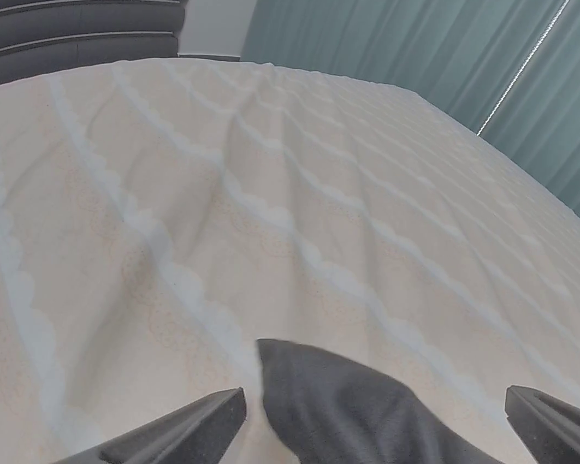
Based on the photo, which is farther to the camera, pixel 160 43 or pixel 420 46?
pixel 160 43

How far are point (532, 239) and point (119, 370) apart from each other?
486mm

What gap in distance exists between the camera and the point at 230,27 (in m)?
1.752

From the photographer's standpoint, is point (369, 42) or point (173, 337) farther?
point (369, 42)

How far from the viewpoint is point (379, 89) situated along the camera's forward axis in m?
0.767

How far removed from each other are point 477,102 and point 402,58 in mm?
451

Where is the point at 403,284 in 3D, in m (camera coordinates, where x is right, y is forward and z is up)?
(0.078, 0.185, -0.037)

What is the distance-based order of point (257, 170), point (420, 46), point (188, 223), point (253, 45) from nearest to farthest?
point (188, 223)
point (257, 170)
point (420, 46)
point (253, 45)

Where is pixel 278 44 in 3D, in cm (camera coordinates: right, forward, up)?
(-13.5, 177.2, 125.4)

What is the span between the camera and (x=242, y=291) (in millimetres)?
152

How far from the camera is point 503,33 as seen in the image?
88.3 centimetres

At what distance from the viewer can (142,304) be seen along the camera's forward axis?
0.131m

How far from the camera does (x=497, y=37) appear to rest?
2.980 ft

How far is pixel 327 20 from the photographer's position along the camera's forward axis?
147.2cm

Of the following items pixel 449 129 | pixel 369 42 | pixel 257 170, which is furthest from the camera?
pixel 369 42

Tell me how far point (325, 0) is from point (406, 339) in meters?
1.917

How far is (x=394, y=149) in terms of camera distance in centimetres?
38.8

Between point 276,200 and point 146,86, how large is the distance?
0.240 m

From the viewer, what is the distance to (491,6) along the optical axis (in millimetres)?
872

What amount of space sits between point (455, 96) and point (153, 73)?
4.339 ft

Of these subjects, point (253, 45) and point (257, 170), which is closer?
point (257, 170)

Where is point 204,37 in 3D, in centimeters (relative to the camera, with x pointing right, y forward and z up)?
(-61.9, 170.9, 125.3)

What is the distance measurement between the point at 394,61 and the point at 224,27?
3.840ft
